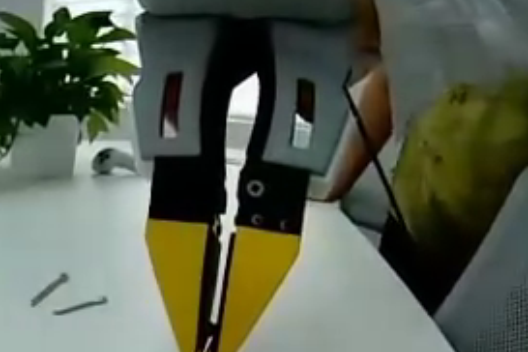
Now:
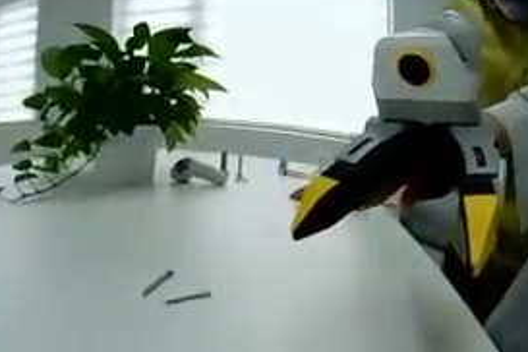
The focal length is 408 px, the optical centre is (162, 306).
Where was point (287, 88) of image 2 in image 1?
hidden
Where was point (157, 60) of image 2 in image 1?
[77, 47]
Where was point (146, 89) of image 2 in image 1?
[65, 78]
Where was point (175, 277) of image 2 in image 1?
[69, 282]
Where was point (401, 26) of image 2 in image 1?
hidden
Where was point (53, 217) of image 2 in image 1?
out of view
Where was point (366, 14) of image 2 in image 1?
out of view
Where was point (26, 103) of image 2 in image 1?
out of view
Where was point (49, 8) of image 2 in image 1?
out of view
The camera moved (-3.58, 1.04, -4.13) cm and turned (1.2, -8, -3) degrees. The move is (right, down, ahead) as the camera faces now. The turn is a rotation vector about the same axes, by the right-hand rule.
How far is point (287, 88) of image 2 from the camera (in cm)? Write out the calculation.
Same point in image 1: hidden, so can't triangulate
Depth ~ 201.0 cm
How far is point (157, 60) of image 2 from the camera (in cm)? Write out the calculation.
Same point in image 1: (77, 47)
Lens distortion: too large to triangulate
Depth ~ 73.3 cm
